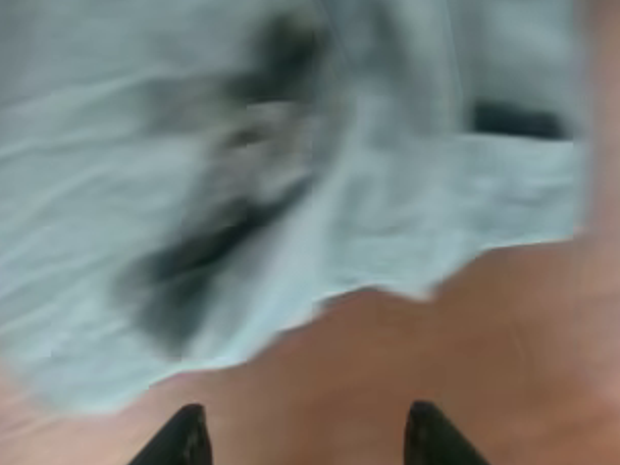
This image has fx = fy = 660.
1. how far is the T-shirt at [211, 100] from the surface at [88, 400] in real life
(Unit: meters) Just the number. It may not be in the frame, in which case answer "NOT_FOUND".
0.128
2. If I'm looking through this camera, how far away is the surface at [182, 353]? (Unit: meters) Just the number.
0.241
